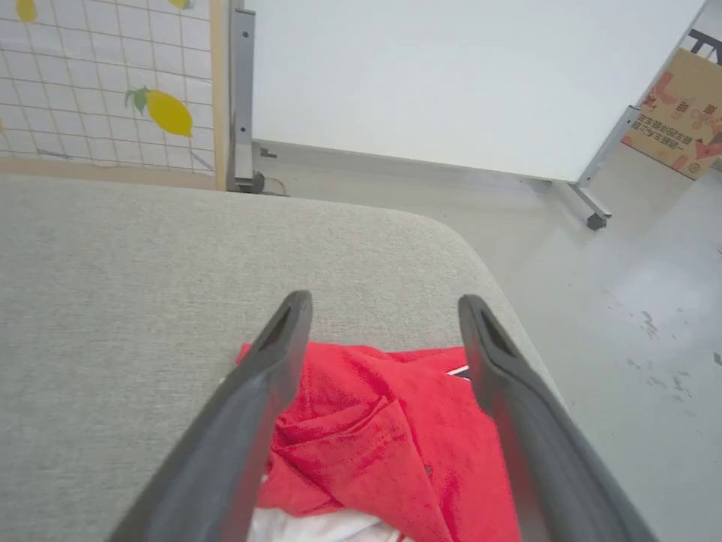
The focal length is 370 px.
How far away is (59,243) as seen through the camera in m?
0.27

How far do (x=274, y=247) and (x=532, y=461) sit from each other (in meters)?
0.28

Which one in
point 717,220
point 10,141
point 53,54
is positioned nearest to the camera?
point 53,54

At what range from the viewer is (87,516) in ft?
0.55

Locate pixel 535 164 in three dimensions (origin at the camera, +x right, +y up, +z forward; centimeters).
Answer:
(56.8, 34.4, 117.9)

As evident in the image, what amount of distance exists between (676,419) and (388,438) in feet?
3.01

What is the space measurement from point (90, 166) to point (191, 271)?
0.71 m

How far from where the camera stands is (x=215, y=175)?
84.3 centimetres

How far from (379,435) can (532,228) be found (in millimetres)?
1133

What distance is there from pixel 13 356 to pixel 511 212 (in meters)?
1.23

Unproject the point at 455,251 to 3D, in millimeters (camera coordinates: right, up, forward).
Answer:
(105, 22, 406)

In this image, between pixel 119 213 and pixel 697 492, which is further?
pixel 697 492

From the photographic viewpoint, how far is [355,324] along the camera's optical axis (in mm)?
289

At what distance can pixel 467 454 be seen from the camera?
20.5 centimetres

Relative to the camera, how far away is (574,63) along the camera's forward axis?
3.130 ft

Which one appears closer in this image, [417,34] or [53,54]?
[53,54]

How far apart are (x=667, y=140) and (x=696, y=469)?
1778 millimetres

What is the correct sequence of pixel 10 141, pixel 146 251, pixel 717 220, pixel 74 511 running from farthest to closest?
pixel 717 220, pixel 10 141, pixel 146 251, pixel 74 511

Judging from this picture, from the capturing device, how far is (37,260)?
25.4 cm

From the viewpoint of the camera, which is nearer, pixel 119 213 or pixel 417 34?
pixel 119 213

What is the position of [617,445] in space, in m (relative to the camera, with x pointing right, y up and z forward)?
(0.503, -0.341, 0.700)

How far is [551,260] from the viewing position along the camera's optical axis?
3.488 ft

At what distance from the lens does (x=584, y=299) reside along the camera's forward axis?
975 mm
